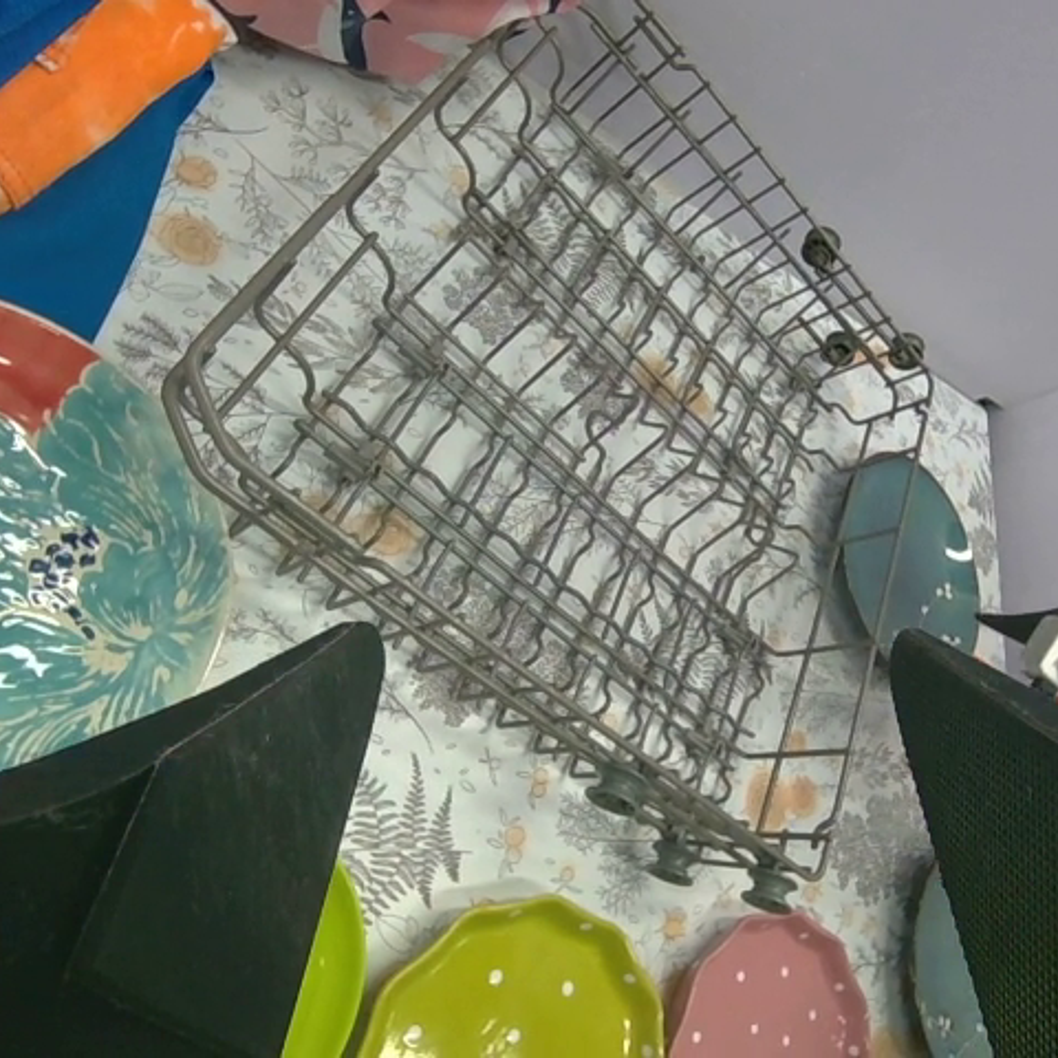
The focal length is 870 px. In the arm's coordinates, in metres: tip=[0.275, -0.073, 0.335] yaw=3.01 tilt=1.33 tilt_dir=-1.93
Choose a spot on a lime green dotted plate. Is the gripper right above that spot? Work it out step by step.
Lime green dotted plate: at (534, 979)
Where the gripper would land: (137, 766)
Offset right in the picture ≈ 0.208 m
Offset up in the picture ≈ -0.095 m
Picture right, in the arm's axes = (cos(yaw), sin(yaw)) = (cos(3.01), sin(3.01)) = (-0.991, 0.131)
Picture up, in the arm's axes = (-sin(yaw), cos(yaw)) = (-0.131, -0.991)
Move = offset right × picture right + offset up × picture up = 0.208 × (-0.991, 0.131) + (-0.095) × (-0.131, -0.991) = (-0.194, 0.121) m
New position = tip + move = (0.275, -0.073) + (-0.194, 0.121) = (0.081, 0.048) m
Distance to move = √((-0.194)² + 0.121²) = 0.229 m
Lined up (within 0.02 m)? 0.229 ≥ 0.02, so no
